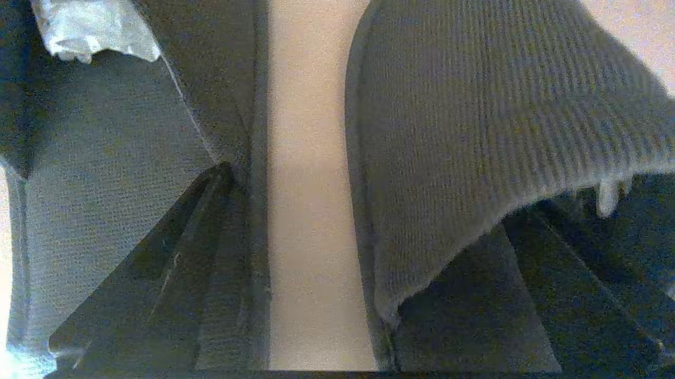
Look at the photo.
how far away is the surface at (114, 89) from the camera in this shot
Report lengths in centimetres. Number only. 14.2
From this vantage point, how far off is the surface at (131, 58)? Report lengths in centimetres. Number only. 14.7
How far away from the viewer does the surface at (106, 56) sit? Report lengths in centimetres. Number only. 14.6
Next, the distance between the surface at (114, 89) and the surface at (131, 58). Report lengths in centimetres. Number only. 1.7
